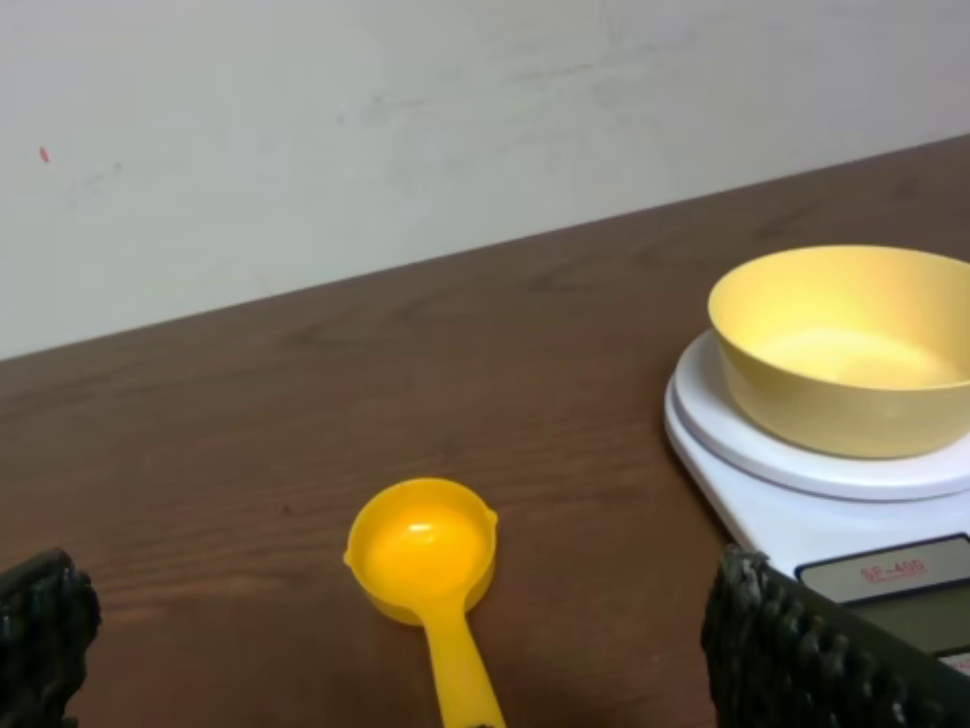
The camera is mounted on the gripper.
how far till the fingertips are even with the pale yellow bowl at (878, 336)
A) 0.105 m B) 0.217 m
B) 0.217 m
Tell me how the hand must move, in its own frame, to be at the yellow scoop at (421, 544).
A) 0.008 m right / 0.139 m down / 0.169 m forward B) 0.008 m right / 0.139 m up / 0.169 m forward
A) 0.008 m right / 0.139 m down / 0.169 m forward
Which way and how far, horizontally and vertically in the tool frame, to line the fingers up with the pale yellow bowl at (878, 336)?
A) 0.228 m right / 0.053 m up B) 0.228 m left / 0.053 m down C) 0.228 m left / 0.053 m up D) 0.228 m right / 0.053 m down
D) 0.228 m right / 0.053 m down
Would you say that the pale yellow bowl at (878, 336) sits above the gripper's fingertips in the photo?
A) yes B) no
A) yes
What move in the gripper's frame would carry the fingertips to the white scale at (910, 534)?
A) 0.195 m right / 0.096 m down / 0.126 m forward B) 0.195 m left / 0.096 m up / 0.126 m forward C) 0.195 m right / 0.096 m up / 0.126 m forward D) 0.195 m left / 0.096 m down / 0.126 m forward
A) 0.195 m right / 0.096 m down / 0.126 m forward
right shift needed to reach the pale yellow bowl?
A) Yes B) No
A) Yes
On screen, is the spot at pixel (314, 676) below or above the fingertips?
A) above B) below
B) below
